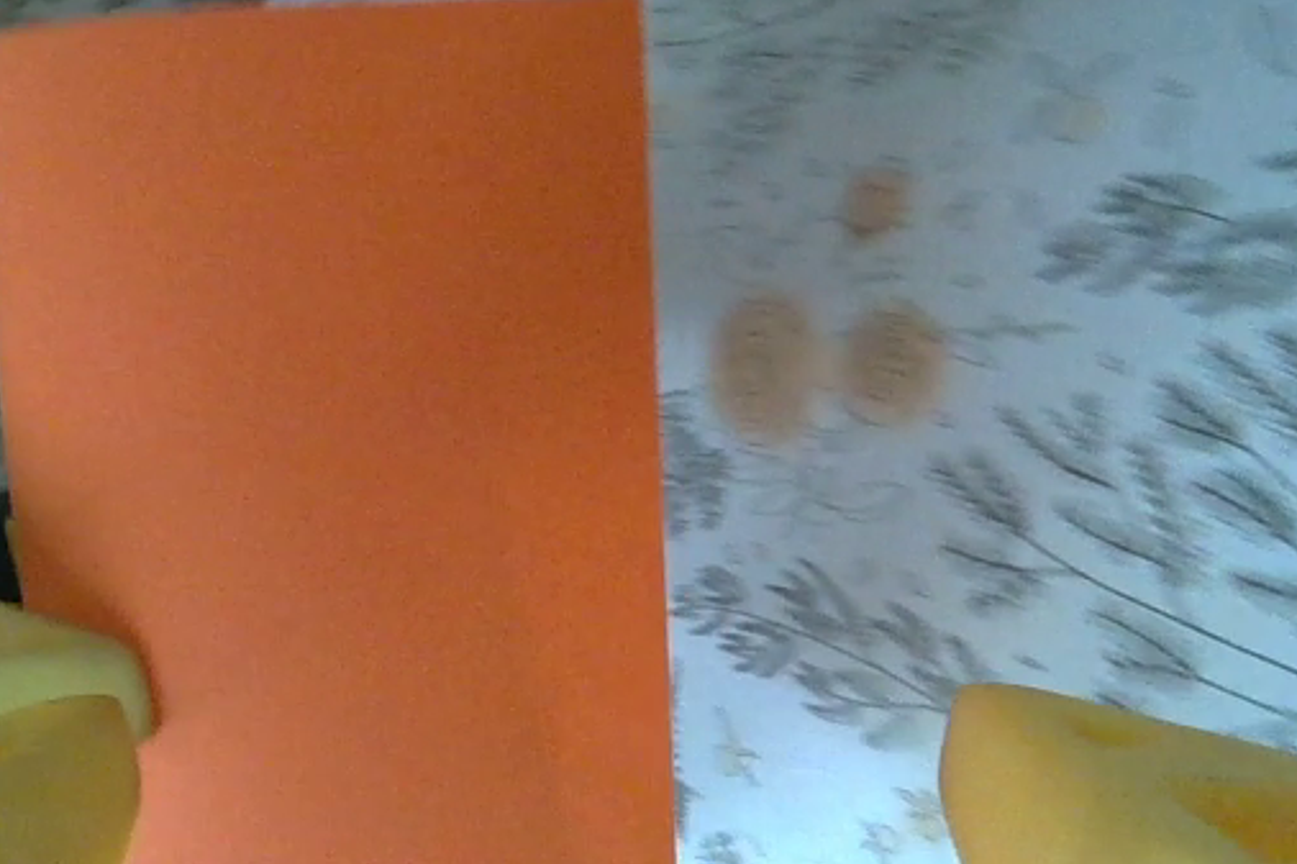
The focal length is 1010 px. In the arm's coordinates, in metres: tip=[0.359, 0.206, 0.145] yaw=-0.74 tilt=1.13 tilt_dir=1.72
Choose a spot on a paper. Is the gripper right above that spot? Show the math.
Paper: pixel (319, 260)
Where the gripper would land: (1242, 628)
Gap right in the picture: about -0.039 m
Gap up in the picture: about 0.054 m
Picture right, in the arm's axes = (cos(yaw), sin(yaw)) = (cos(-0.74), sin(-0.74)) = (0.738, -0.674)
Picture up, in the arm's axes = (-sin(yaw), cos(yaw)) = (0.674, 0.738)
Move = gap right * picture right + gap up * picture up = -0.039 * (0.738, -0.674) + 0.054 * (0.674, 0.738) = (0.008, 0.066) m
Goal = tip + move = (0.359, 0.206) + (0.008, 0.066) = (0.367, 0.272) m
Length of the move = sqrt(0.008^2 + 0.066^2) = 0.066 m
Lined up (within 0.02 m)? 0.066 >= 0.02, so no
